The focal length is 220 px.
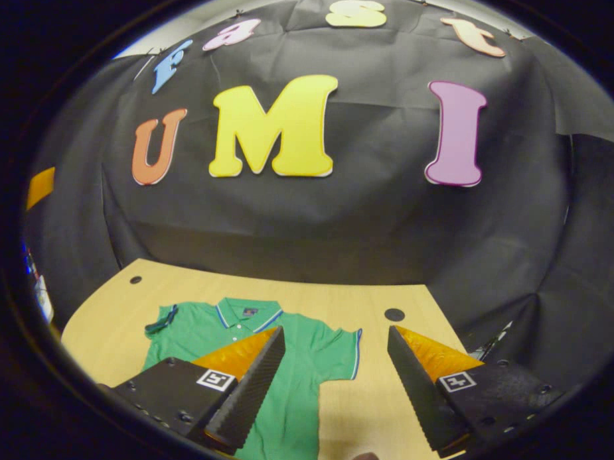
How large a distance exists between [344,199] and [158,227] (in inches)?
25.28

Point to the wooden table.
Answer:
(112, 324)

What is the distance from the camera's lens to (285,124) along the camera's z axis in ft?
1.539

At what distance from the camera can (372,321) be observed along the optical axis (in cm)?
45.2

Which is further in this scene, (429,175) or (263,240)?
(263,240)

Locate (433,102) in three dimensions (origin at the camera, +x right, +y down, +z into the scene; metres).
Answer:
(0.296, -0.372, 0.369)

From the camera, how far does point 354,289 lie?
1.935 ft

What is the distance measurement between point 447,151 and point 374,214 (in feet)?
0.878

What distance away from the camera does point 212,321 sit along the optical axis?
44.0 cm

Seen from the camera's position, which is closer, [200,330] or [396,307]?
[200,330]

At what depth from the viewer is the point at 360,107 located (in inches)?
16.59

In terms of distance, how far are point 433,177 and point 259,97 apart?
0.515 meters

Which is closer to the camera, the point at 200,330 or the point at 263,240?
the point at 200,330

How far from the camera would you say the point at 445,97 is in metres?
0.351

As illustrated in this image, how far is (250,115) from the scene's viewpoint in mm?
477

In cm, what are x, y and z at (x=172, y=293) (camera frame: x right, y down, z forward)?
(-41.9, 21.1, 52.9)

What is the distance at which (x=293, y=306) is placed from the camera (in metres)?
0.524

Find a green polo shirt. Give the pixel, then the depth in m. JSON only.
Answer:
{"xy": [301, 370], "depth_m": 0.319}

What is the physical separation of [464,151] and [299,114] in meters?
0.426
